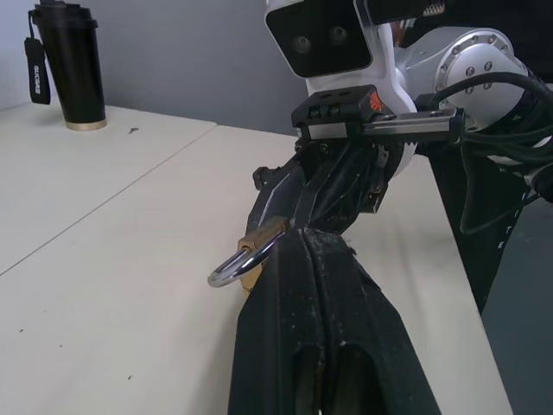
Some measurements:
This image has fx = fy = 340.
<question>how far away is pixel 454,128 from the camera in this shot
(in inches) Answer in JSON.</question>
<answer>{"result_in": 5.1}</answer>
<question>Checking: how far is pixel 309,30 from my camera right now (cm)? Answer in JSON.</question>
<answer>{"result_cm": 14.8}</answer>
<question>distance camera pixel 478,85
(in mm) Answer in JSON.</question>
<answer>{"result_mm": 216}</answer>
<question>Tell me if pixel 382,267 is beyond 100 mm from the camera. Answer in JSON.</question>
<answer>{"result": true}</answer>
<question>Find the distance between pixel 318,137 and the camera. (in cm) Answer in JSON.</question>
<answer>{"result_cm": 16.4}</answer>
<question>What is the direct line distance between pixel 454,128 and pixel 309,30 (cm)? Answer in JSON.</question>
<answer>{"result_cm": 7.4}</answer>
